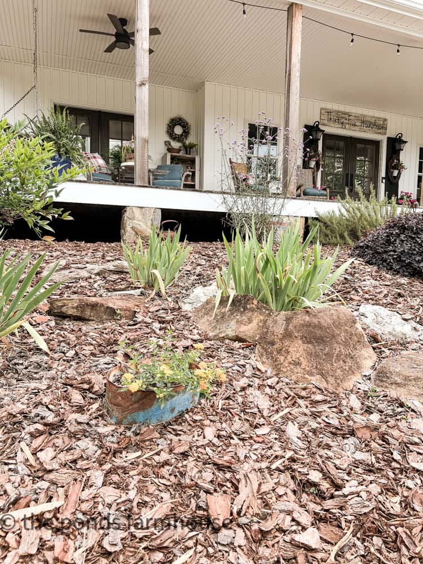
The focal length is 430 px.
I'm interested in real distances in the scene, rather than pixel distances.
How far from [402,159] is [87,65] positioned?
295 inches

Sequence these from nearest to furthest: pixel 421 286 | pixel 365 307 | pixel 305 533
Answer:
pixel 305 533, pixel 365 307, pixel 421 286

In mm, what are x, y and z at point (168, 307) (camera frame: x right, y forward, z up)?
(-282, 2824, -164)

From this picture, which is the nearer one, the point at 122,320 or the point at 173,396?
the point at 173,396

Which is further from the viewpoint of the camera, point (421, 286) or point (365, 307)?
point (421, 286)

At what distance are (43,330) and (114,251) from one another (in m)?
2.02

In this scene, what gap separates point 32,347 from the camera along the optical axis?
7.32 feet

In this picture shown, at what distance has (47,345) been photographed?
228 cm

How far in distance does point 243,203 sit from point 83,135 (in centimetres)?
514

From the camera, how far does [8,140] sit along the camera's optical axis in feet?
5.56

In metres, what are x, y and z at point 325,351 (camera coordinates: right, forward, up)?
(0.60, 2.29, -0.37)

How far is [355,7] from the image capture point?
5.82 meters

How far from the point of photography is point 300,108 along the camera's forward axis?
9430 millimetres

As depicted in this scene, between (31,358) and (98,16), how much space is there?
610 cm

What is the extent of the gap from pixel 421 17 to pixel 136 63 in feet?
13.7

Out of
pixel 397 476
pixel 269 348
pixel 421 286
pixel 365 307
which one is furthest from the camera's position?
pixel 421 286

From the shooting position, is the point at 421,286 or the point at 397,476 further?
the point at 421,286

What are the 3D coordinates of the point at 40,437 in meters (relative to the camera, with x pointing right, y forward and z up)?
(-0.65, 1.65, -0.60)

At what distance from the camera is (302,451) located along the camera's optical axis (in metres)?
1.73

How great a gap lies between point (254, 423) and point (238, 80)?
8.23 metres

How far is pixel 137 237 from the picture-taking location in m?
4.72

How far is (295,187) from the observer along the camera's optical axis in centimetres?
563

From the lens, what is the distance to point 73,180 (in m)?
4.63
